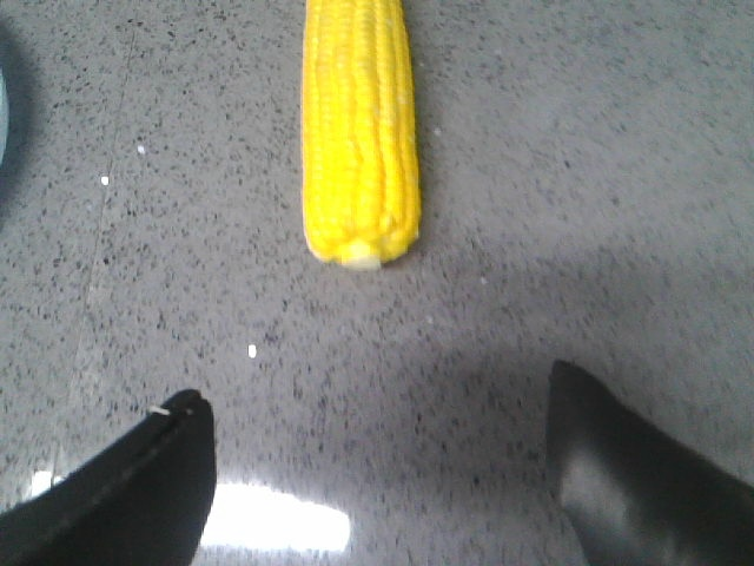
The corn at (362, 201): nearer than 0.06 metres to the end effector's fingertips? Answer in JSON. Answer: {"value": false}
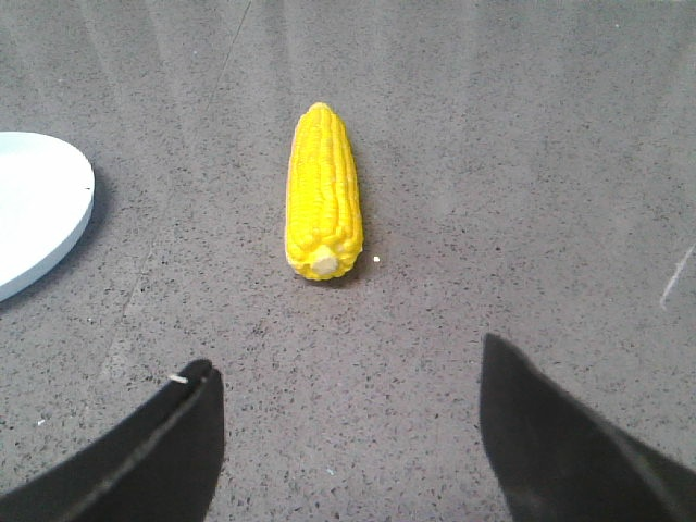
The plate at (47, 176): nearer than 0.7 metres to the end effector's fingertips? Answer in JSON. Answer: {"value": true}
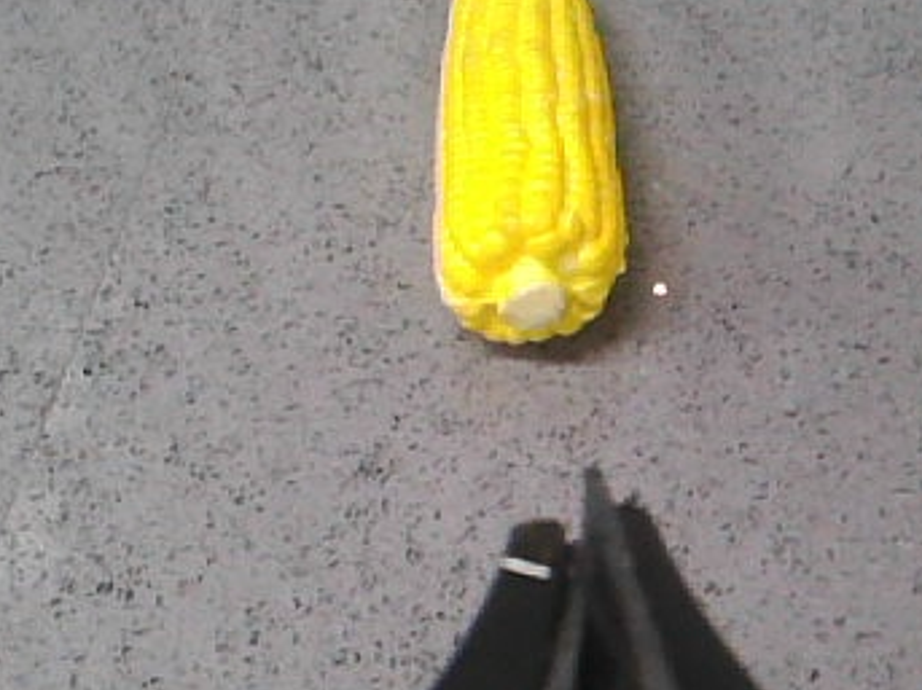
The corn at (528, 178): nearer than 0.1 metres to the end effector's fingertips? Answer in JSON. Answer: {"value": false}
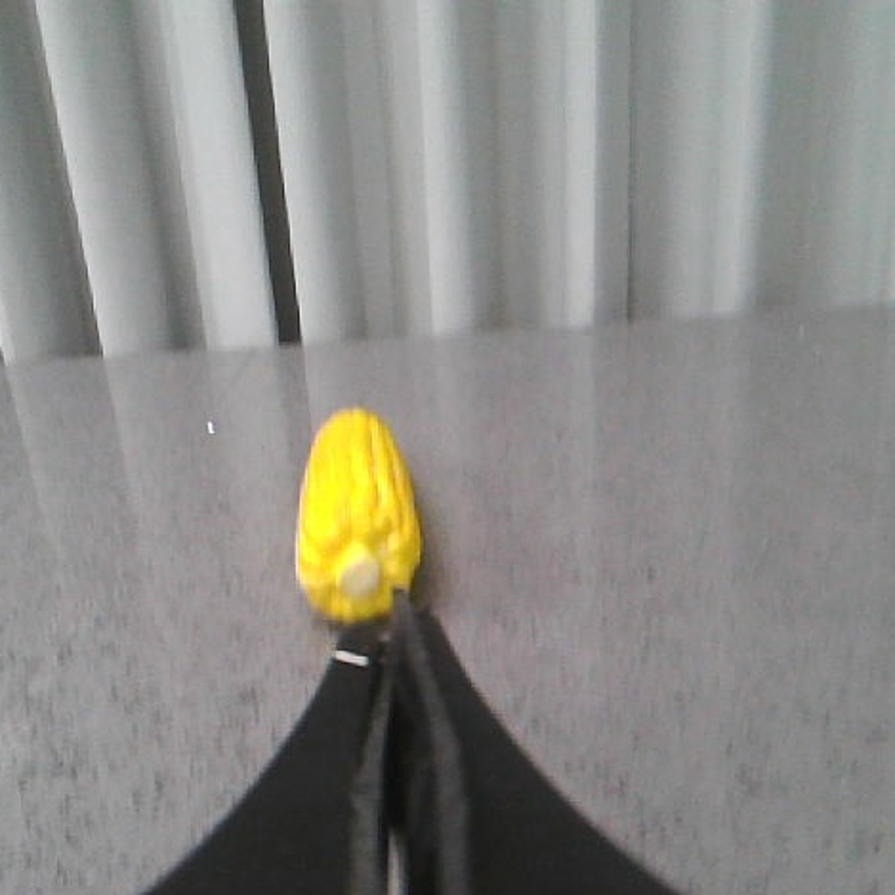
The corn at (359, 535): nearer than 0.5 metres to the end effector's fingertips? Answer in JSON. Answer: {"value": true}
